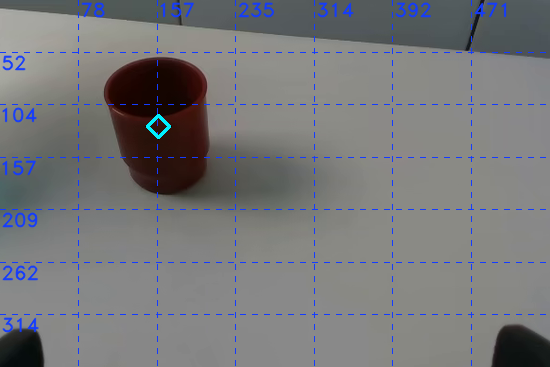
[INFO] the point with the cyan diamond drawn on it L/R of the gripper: left
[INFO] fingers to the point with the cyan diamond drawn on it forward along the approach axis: 287 mm
